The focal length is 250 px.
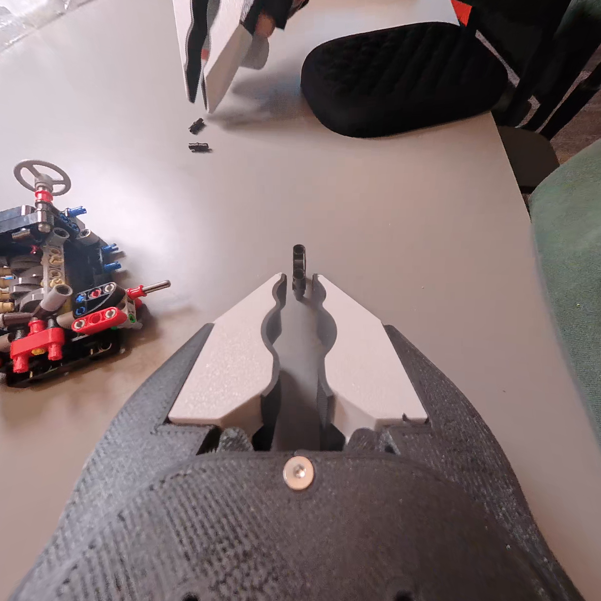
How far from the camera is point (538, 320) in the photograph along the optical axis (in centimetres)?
16.0

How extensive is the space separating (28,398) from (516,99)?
0.979m

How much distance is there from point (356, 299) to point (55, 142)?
0.295 meters

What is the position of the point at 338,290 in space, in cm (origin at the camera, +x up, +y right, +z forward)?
(0.5, 1.7, 11.6)

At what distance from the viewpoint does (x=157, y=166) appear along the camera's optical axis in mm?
212

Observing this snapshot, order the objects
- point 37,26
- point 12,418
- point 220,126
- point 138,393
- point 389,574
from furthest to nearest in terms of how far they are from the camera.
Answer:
point 37,26
point 220,126
point 12,418
point 138,393
point 389,574

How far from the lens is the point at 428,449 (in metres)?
0.058

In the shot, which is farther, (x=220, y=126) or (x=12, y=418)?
(x=220, y=126)

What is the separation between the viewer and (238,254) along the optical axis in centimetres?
18.0

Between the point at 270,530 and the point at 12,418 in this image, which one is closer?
the point at 270,530

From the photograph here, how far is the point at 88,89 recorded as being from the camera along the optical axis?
252 mm

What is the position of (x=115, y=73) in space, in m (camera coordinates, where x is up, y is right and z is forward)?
(0.235, -0.191, 0.262)

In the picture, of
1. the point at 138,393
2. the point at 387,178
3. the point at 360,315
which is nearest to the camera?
the point at 138,393

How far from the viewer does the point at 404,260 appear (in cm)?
17.7

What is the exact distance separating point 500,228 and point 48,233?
0.292 metres

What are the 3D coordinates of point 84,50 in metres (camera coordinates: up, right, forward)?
(0.275, -0.238, 0.277)

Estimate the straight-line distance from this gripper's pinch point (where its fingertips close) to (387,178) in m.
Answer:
0.123

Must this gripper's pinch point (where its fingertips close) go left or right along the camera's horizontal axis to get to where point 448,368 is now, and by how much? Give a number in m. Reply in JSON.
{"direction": "right", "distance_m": 0.088}

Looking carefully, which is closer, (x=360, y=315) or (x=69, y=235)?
(x=360, y=315)

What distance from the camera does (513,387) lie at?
0.477 feet

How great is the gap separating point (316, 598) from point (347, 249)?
168 millimetres

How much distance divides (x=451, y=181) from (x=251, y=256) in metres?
0.173

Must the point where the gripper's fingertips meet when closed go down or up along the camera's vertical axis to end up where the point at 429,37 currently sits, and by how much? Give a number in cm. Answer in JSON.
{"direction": "up", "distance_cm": 24.3}

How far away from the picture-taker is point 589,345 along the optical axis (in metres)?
0.139

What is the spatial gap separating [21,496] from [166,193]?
0.201 metres

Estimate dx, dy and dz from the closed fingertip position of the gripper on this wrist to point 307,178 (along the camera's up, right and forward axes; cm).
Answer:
(8.6, 0.5, 5.4)

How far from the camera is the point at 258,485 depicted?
48mm
